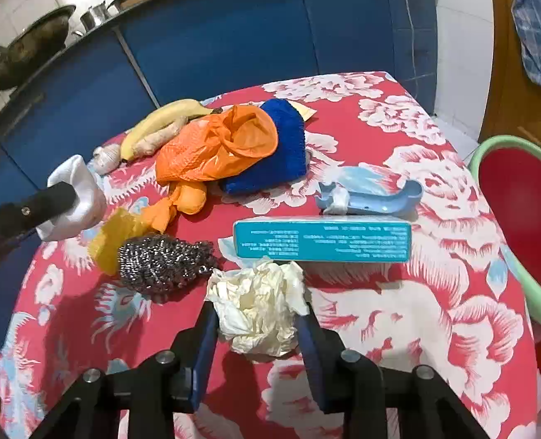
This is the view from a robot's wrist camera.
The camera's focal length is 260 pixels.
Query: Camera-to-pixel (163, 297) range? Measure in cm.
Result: 16.9
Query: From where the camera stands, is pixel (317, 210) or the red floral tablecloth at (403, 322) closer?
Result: red floral tablecloth at (403, 322)
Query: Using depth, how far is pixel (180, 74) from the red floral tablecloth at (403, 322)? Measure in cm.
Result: 63.1
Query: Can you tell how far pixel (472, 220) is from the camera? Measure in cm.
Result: 14.6
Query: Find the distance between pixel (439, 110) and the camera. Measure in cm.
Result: 105.7
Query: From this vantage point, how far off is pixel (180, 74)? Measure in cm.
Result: 50.9
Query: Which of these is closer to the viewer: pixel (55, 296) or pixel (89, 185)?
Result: pixel (89, 185)
